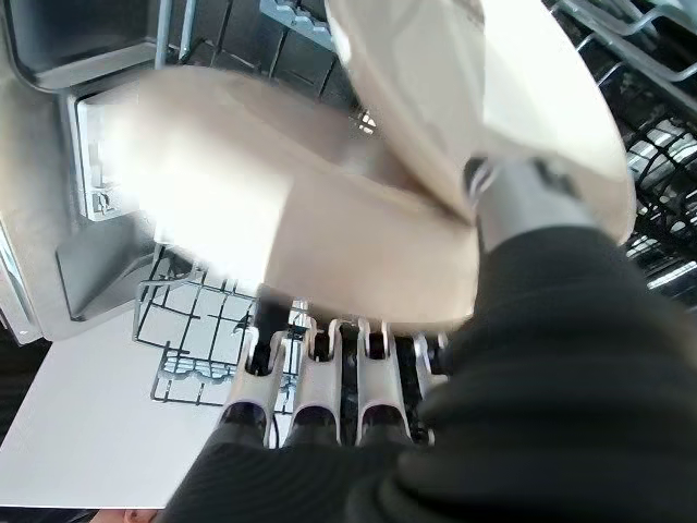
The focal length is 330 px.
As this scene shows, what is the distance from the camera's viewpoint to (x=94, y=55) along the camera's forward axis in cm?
22.9

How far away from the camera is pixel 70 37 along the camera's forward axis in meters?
0.210

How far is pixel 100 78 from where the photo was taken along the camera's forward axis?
0.783ft

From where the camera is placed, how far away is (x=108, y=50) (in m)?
0.236

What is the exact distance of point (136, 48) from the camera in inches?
10.06

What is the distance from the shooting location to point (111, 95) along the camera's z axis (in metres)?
0.249

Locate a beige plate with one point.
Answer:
(327, 207)

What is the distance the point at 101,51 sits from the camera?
0.763 feet

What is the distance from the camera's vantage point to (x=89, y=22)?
21.7 centimetres
